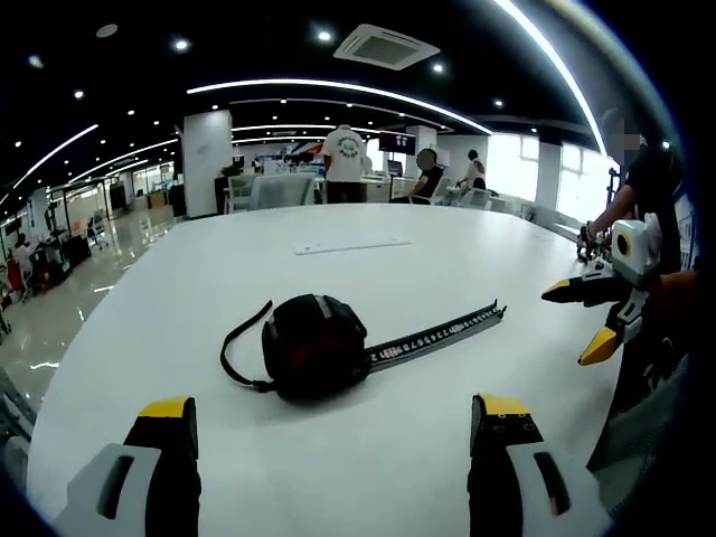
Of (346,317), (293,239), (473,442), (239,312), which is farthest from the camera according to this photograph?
(293,239)

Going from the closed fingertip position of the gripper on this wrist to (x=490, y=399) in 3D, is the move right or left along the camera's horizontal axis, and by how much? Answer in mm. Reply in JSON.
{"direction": "right", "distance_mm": 63}

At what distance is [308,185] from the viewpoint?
1282mm

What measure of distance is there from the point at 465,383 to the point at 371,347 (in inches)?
4.19

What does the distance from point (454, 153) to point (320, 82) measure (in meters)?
4.59

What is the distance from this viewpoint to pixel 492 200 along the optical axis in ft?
13.30

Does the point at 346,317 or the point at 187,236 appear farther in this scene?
the point at 187,236

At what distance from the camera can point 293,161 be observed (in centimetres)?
532.8

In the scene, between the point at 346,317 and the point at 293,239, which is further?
the point at 293,239

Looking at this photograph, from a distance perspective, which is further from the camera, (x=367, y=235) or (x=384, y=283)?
(x=367, y=235)

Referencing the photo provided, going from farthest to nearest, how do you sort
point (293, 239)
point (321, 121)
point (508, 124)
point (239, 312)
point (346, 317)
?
point (321, 121), point (508, 124), point (293, 239), point (239, 312), point (346, 317)

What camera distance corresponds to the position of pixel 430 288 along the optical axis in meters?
0.38

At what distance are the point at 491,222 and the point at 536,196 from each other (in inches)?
189.34

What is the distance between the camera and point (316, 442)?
153 mm

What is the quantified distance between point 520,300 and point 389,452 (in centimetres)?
36.3

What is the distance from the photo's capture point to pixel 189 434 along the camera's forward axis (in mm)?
61

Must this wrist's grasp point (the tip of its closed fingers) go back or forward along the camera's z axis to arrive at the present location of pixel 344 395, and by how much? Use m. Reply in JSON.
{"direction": "forward", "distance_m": 0.080}

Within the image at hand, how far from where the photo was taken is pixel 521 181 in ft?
13.55

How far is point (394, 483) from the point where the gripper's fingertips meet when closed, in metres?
0.09

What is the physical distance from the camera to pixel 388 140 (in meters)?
3.26

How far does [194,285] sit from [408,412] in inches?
15.01

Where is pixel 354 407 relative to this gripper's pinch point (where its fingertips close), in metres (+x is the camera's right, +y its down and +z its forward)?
(0.002, 0.048, 0.069)

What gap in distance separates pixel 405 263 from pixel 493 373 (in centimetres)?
29.5

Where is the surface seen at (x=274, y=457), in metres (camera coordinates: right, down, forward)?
(-0.054, 0.129, 0.137)

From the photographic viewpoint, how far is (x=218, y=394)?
0.595 feet

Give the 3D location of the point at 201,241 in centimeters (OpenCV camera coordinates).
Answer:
(-40.8, -11.9, 57.4)

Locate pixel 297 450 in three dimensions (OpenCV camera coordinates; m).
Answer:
(-0.038, 0.126, 0.145)
